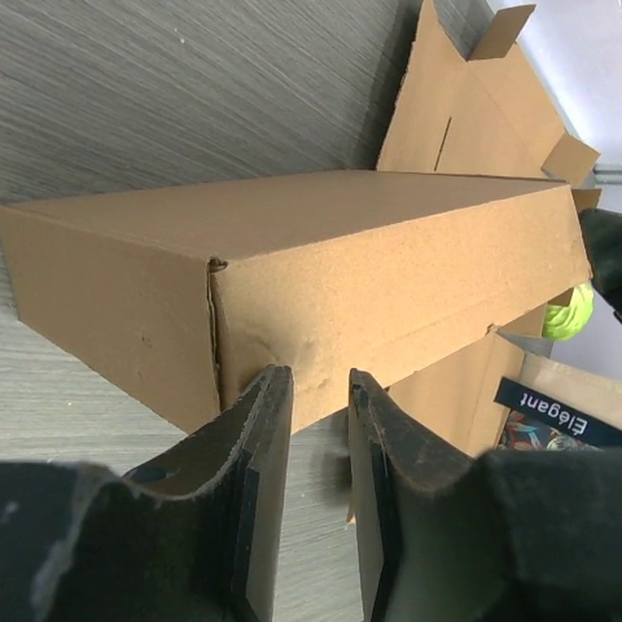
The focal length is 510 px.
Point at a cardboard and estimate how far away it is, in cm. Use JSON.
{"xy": [179, 290], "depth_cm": 14.2}
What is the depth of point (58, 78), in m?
0.254
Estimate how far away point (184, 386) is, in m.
0.154
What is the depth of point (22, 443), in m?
0.276
